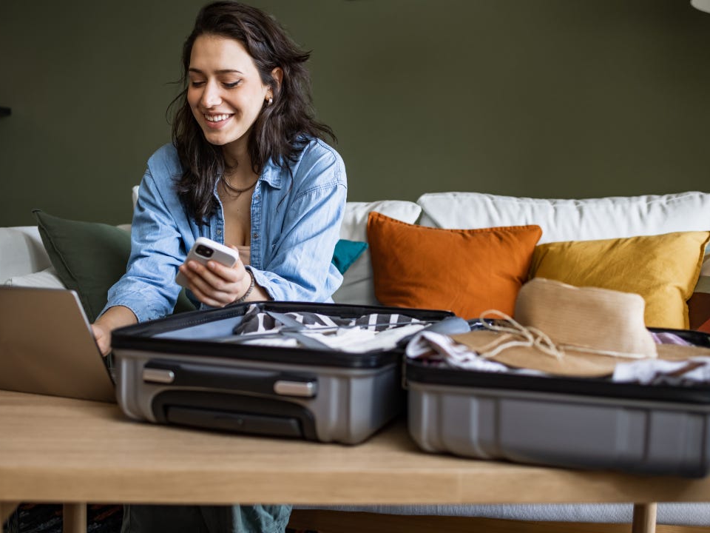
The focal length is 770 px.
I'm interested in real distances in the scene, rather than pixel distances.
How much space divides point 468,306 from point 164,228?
3.15 ft

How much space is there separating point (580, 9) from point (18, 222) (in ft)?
9.31

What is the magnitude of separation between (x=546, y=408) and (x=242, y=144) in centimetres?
108

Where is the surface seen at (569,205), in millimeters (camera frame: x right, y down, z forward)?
(649, -185, 2377)

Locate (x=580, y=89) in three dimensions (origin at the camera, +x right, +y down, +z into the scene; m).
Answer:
(0.86, -0.68, 3.00)

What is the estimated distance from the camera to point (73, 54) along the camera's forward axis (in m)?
3.74

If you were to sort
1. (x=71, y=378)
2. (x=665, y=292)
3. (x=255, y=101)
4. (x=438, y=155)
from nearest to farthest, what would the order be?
1. (x=71, y=378)
2. (x=255, y=101)
3. (x=665, y=292)
4. (x=438, y=155)

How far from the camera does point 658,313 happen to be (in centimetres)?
191

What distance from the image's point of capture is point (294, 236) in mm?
1361

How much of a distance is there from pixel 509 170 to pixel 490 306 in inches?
44.8

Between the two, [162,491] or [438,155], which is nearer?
[162,491]

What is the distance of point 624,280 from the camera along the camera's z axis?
6.52ft

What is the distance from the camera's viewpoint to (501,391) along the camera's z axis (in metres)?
0.60

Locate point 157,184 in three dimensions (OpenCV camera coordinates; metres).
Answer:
(-0.38, -0.16, 1.48)

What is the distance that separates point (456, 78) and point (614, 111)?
63 centimetres

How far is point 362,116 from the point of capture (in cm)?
331

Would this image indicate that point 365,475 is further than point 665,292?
No

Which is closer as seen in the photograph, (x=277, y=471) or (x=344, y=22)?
(x=277, y=471)

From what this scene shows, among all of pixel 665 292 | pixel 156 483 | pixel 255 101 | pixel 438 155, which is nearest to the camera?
pixel 156 483

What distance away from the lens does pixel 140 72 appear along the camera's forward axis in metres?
3.63

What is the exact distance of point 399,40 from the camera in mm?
3228

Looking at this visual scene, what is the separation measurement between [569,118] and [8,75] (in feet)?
9.04

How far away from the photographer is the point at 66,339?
76 centimetres
